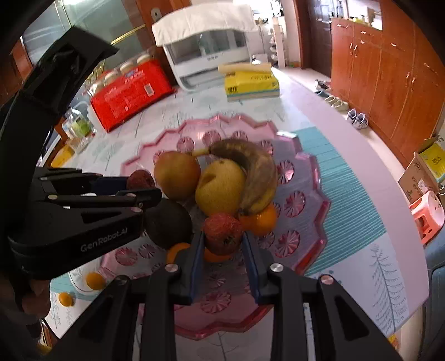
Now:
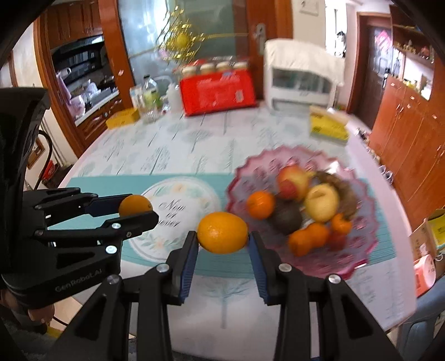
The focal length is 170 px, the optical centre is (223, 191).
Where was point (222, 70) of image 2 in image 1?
[125, 72]
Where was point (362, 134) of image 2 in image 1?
[322, 84]
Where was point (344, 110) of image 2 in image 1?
[298, 67]
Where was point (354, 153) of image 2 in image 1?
[291, 101]
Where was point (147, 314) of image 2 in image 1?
on the gripper
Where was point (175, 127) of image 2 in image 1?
[98, 147]
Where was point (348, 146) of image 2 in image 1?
[283, 95]
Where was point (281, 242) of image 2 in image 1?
hidden
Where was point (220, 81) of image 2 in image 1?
[125, 84]
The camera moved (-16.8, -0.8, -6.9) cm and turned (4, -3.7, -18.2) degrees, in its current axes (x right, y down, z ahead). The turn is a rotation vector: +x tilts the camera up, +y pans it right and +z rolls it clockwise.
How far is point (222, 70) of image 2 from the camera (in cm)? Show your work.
Same point in image 1: (125, 72)
Lens distortion: too large to triangulate
Estimated depth ≈ 52.7 cm
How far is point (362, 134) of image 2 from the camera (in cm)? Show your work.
Same point in image 1: (322, 84)
Lens distortion: too large to triangulate
Estimated depth ≈ 161.9 cm
